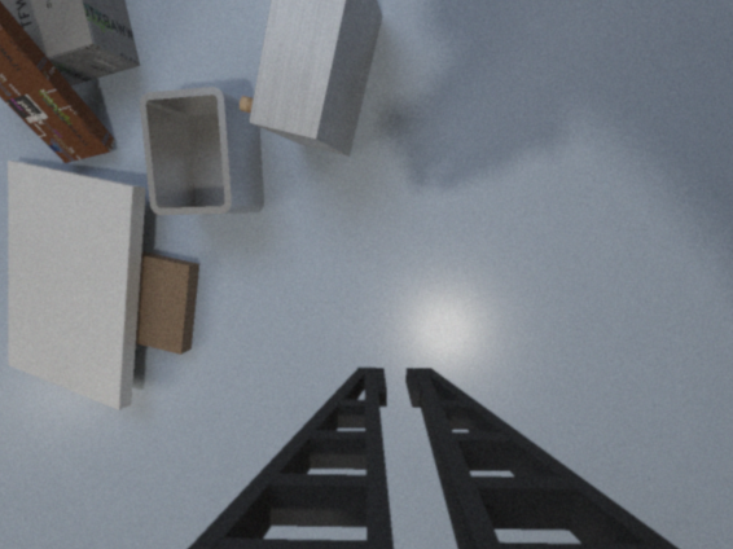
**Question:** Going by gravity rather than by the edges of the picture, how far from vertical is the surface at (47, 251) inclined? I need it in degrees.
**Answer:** 81

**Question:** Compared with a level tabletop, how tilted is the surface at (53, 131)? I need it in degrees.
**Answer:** 46

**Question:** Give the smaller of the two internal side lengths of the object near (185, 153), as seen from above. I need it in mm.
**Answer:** 48

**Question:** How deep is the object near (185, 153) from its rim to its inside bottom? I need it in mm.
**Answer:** 49

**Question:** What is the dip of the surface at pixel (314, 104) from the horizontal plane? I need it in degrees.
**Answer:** 0

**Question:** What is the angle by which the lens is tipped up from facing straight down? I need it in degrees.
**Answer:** 13

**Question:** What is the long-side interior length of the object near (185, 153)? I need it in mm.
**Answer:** 65

